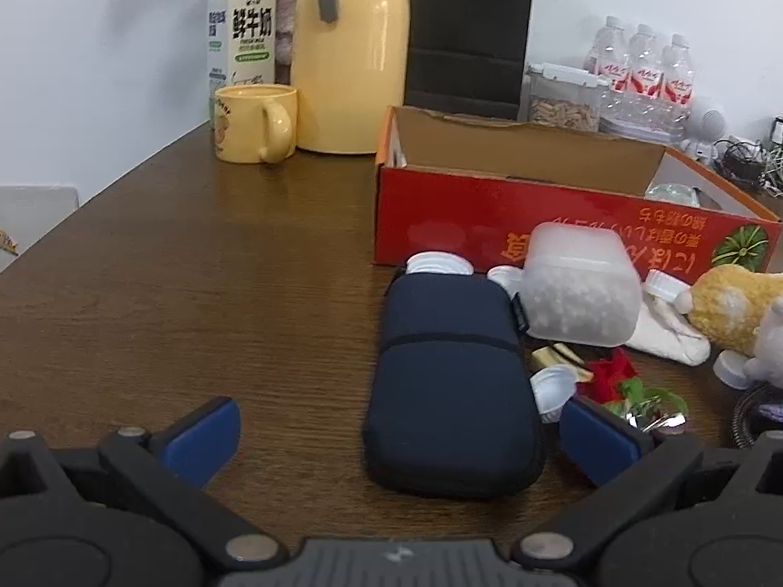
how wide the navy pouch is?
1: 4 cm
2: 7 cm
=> 2
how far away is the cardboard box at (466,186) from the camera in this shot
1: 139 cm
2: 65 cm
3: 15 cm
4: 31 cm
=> 4
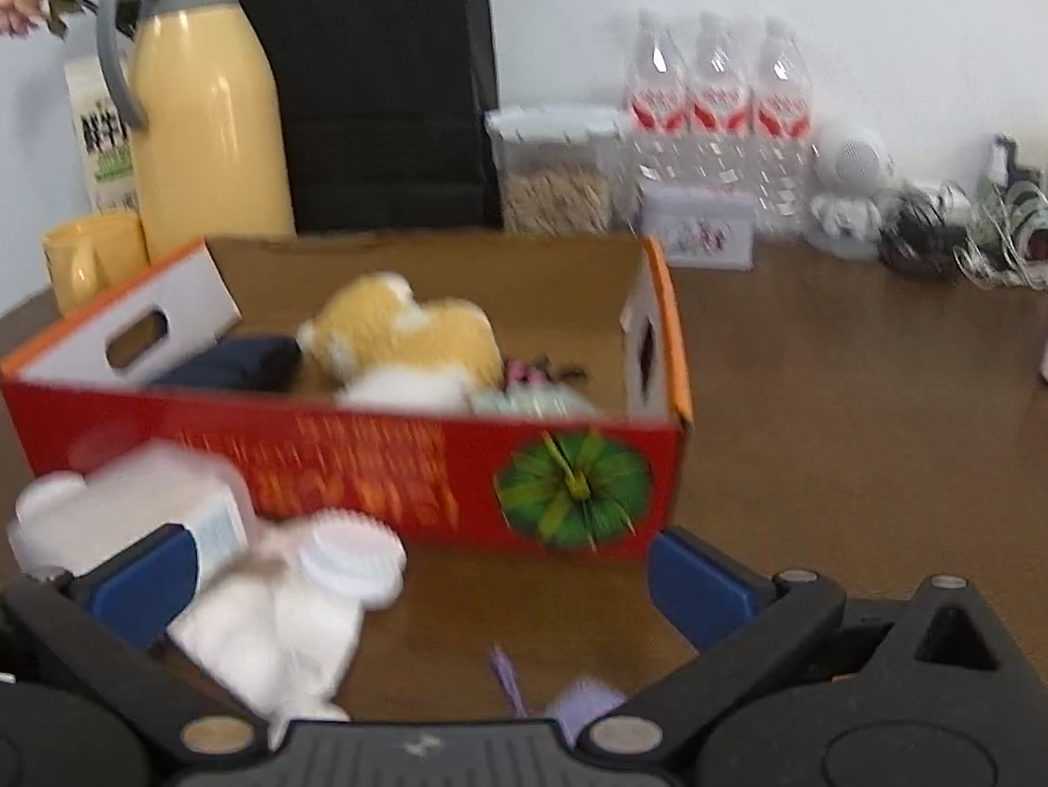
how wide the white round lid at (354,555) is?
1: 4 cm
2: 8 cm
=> 1
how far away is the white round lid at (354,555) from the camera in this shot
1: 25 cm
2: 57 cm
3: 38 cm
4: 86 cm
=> 1
